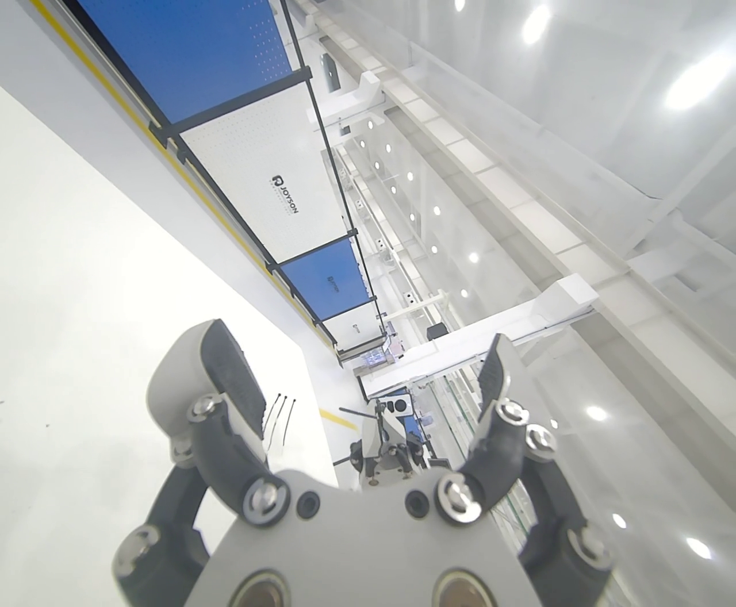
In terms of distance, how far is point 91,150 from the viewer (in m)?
1.180

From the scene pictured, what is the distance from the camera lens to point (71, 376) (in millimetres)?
228

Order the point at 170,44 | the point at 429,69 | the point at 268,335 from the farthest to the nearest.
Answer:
the point at 429,69 > the point at 170,44 > the point at 268,335

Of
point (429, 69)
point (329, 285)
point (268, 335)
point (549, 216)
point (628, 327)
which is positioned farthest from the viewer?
point (429, 69)

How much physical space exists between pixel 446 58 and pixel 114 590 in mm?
8022

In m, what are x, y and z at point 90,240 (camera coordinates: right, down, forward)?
(-0.313, -0.087, 0.300)

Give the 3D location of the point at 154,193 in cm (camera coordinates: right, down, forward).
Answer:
(-117.3, -69.7, 150.7)

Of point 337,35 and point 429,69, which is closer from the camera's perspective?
point 429,69

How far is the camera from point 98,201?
33.2 cm

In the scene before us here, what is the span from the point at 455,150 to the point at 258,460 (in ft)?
23.568

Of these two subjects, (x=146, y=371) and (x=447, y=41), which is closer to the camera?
(x=146, y=371)

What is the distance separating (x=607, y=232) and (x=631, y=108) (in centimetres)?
203.6

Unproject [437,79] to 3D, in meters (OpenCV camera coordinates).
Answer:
(1.810, -5.480, 6.077)

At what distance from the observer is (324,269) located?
327.8 centimetres

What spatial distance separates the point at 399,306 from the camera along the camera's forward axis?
271.22 inches

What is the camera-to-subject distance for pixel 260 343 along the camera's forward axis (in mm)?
622

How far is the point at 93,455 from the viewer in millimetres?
218

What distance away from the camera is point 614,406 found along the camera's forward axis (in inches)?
172.14

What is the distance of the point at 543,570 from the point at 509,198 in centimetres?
647.1

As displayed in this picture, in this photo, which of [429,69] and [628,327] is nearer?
[628,327]

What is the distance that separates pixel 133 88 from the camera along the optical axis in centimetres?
156.6

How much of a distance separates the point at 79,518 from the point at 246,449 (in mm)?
236

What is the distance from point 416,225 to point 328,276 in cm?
480.3
